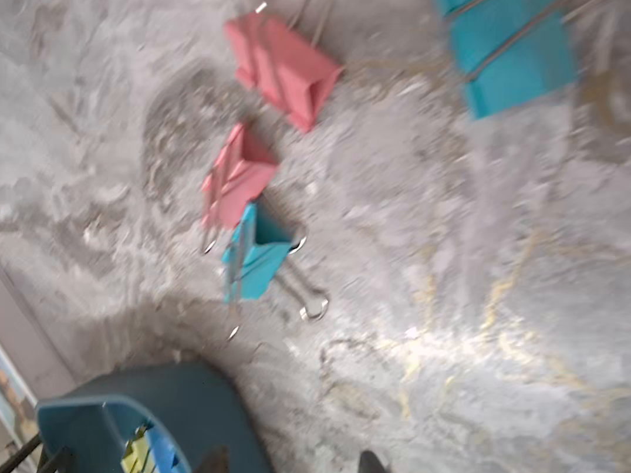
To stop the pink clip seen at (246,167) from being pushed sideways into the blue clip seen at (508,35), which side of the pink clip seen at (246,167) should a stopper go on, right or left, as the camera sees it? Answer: right
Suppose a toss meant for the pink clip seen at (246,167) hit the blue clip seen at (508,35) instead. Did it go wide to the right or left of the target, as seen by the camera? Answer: right
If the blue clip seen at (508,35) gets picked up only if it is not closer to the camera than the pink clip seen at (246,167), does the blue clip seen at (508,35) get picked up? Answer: no
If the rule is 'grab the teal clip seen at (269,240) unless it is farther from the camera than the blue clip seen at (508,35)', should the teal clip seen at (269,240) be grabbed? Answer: no
